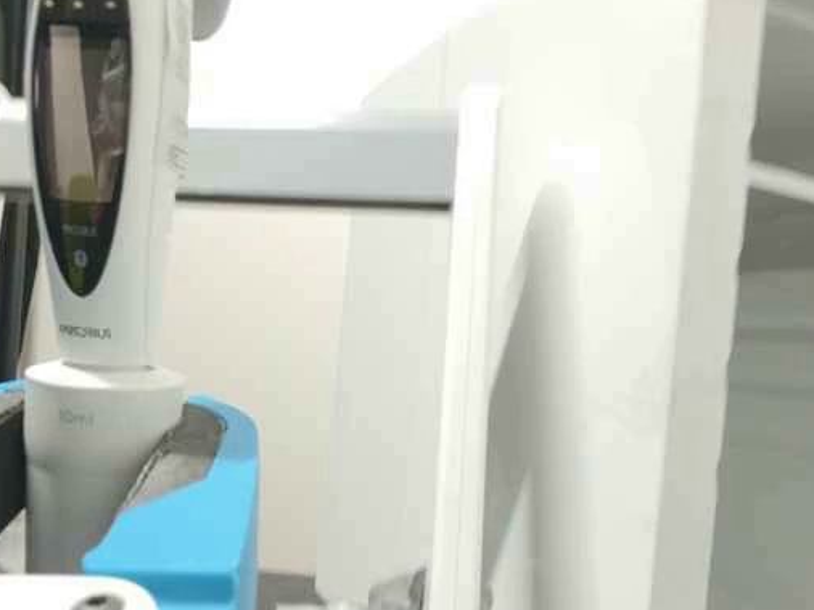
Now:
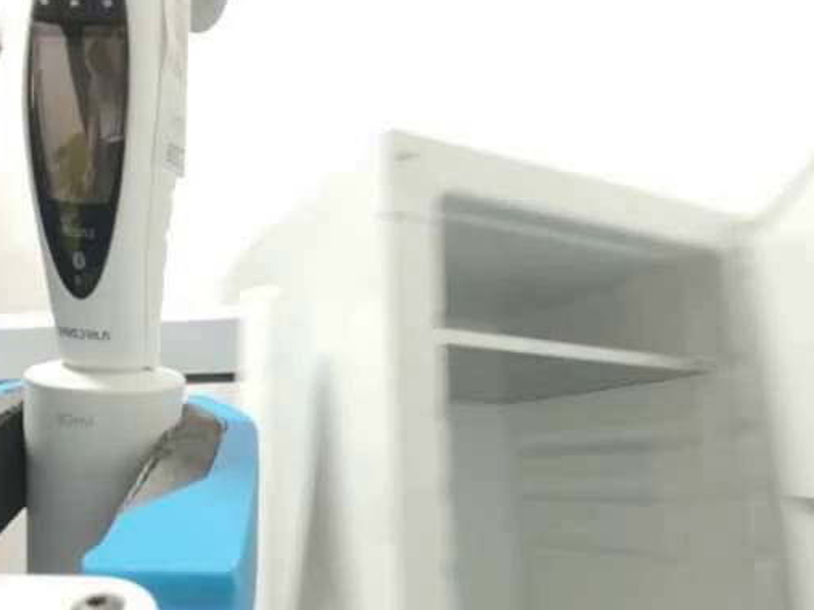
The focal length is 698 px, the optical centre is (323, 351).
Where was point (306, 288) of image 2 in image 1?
[521, 101]
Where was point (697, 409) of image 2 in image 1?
out of view
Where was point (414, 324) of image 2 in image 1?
[722, 145]
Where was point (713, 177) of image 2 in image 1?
out of view
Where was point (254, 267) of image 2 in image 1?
[427, 79]
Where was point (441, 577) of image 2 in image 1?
[714, 480]
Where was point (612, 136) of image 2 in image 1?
out of view
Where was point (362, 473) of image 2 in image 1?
[608, 342]
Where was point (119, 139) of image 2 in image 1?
moved
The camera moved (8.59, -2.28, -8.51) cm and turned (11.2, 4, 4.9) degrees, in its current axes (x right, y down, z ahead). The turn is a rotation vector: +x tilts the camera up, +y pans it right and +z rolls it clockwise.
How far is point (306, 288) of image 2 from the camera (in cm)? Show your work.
Same point in image 1: (521, 101)
Lens distortion: small
Without the rotation = (521, 101) rotated by (-11.2, -4, -4.9) degrees = (446, 236)
Shift in x = 446 - 306 = 140 px
Pixels from centre = 446 - 323 = 123 px
Depth = (focal length · move right - pixels from centre · move ahead) / shift = (698 · 8.59 - 123 · (-8.51)) / 140 = (5995.82 - (-1046.73)) / 140 = 7042.55 / 140 = 50.3 cm
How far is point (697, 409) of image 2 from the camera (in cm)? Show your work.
Same point in image 1: out of view, so can't triangulate
Estimated depth ≈ 54.6 cm
